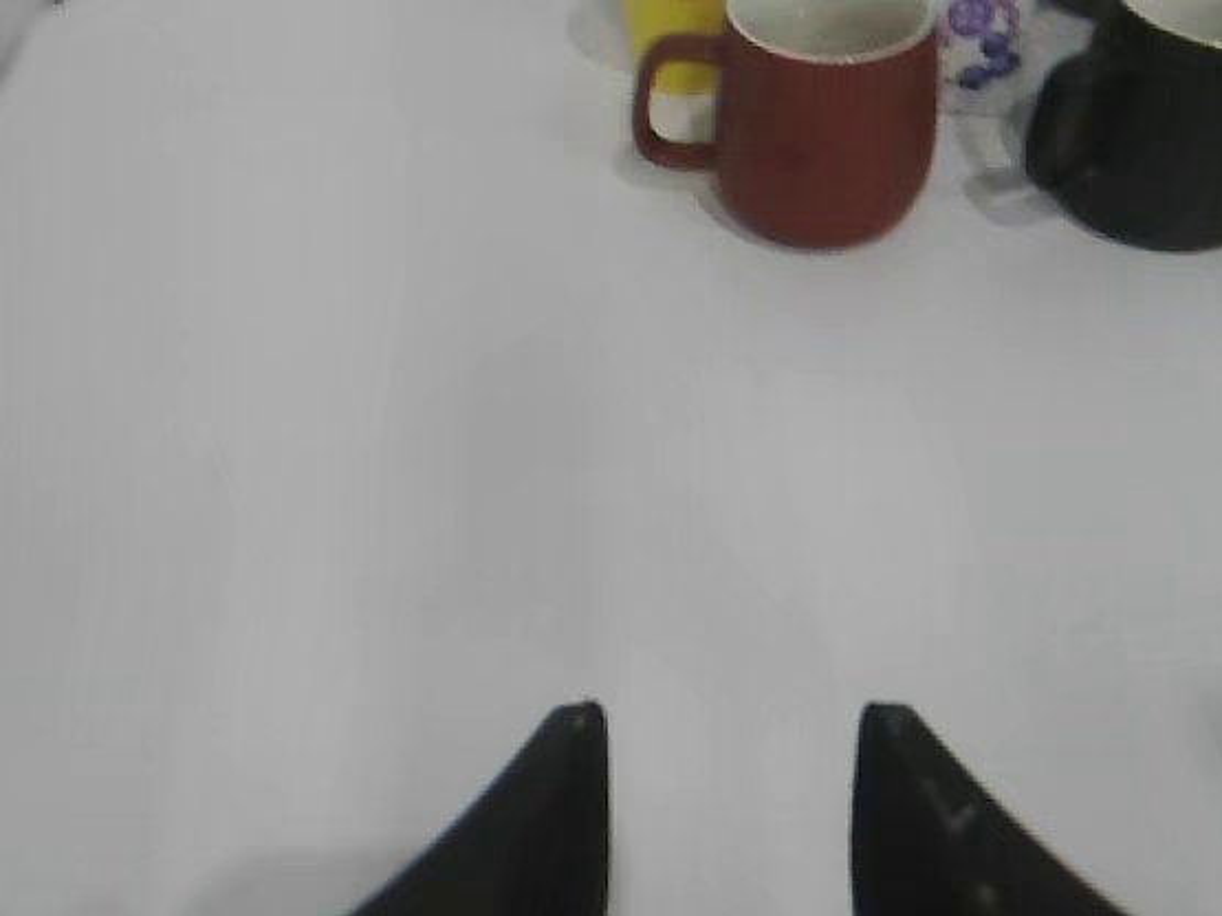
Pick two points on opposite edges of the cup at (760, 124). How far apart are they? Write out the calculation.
True size ≈ 12.3 cm
Endpoints: (633, 124), (936, 124)
Apparent size = 936 - 633 = 303 px
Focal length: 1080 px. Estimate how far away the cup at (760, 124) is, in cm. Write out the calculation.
Distance = focal length · true size / apparent size = 1080 · 12.3 / 303 = 43.8 cm
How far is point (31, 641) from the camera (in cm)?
33.0
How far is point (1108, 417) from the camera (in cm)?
37.6
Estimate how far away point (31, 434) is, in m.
0.38
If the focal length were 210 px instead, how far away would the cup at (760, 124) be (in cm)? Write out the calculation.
Distance = focal length · true size / apparent size = 210 · 12.3 / 303 = 8.5 cm
